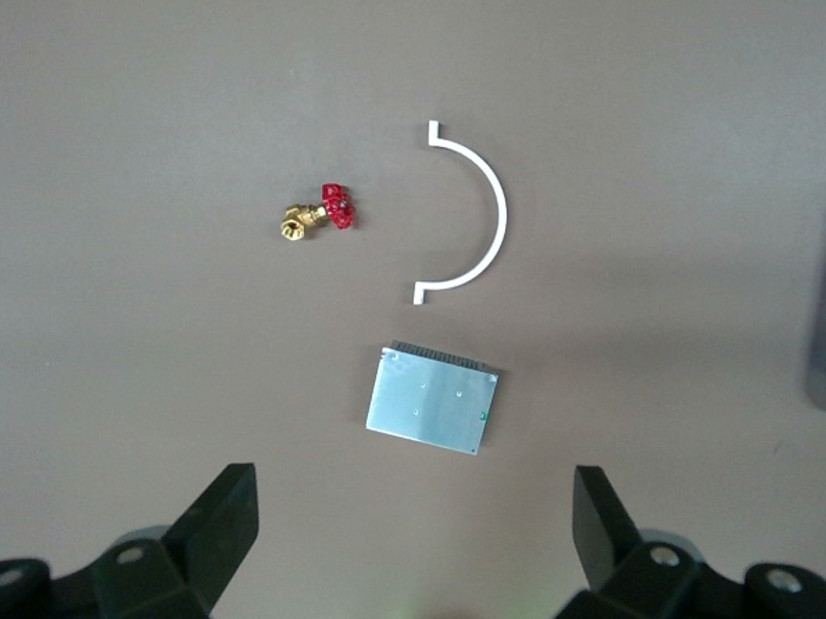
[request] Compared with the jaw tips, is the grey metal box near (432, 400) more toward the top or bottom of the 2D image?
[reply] The grey metal box near (432, 400) is closer to the top edge than the jaw tips.
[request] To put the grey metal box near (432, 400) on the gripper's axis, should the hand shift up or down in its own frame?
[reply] It's down in the gripper's frame.
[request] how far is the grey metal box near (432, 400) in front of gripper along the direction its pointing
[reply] Still 42.7 cm.
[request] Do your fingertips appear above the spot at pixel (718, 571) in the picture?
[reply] Yes.
